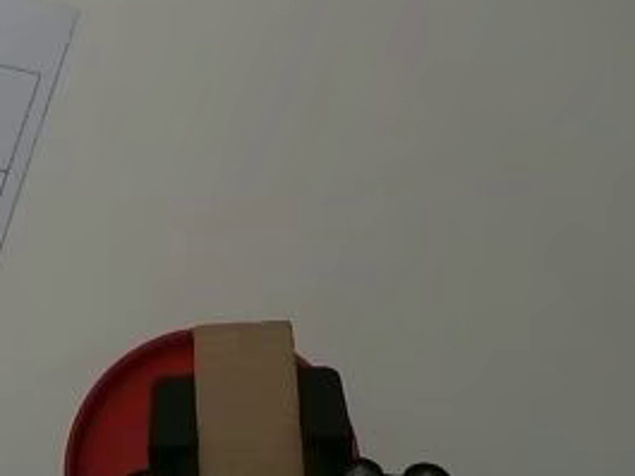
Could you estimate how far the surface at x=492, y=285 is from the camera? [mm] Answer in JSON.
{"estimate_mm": 256}
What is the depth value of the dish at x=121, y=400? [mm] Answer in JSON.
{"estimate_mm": 222}
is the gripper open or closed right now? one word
Closed
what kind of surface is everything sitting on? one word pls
Table
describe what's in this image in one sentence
A dark gripper holds a tan block-like object over a round red dish on a plain pale surface, with part of a lined sheet of paper at the upper left.
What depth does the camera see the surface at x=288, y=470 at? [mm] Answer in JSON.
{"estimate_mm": 165}
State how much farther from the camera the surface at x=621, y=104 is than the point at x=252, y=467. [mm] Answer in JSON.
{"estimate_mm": 121}
